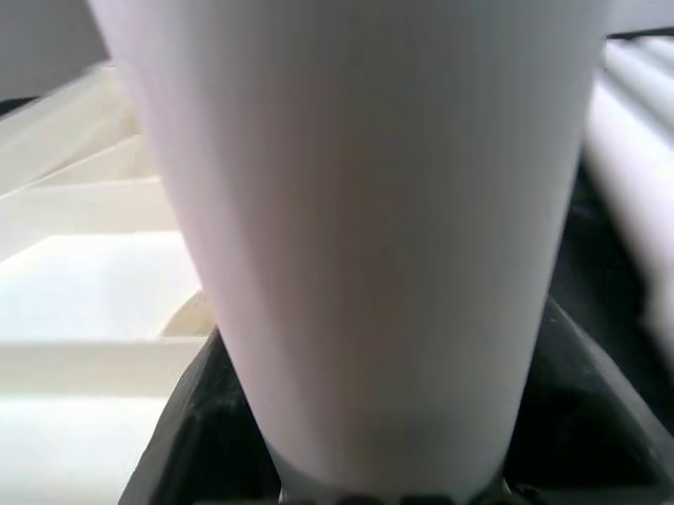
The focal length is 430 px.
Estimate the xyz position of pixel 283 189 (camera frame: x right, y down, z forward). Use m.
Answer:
(-0.006, -0.006, 0.047)

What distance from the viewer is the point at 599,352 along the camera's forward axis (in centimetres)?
6.6

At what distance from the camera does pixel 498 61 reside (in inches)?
1.65

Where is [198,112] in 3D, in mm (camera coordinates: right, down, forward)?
(-16, -15, 47)

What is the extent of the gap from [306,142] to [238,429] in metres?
0.04

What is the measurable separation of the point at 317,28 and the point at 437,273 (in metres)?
0.03

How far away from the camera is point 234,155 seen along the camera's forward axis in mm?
48

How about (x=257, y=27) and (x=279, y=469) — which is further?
(x=279, y=469)

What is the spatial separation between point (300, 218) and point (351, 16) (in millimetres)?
21

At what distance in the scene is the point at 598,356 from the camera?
0.211 ft

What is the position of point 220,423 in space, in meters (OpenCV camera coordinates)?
(-0.016, 0.025, 0.059)

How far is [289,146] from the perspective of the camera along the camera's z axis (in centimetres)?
4.5

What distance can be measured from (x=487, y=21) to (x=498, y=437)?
0.172 ft

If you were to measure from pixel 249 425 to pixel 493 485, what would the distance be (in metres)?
0.04

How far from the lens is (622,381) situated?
6.2 centimetres

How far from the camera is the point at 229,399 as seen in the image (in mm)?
60

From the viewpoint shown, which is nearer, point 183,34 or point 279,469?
point 183,34

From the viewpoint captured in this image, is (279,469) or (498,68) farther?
(279,469)

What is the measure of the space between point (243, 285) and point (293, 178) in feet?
0.06

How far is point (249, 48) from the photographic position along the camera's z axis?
0.135 feet

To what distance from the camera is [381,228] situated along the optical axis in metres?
0.05
